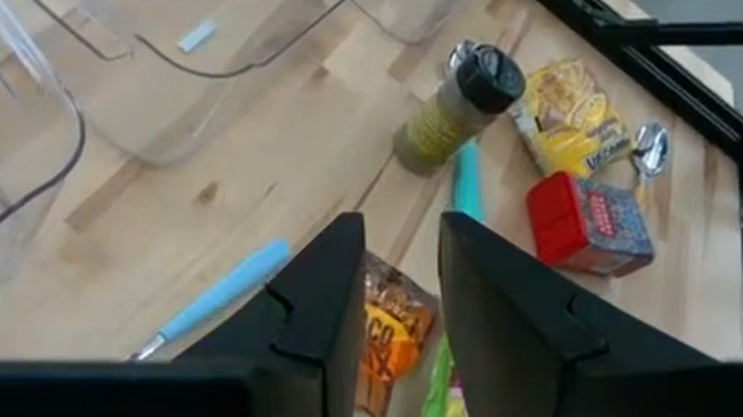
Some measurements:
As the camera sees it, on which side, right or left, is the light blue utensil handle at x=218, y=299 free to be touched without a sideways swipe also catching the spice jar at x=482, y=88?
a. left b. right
a
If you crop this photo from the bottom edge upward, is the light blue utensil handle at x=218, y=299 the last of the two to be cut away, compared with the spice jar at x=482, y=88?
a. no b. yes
a
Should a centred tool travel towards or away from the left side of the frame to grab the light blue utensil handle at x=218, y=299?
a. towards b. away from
a
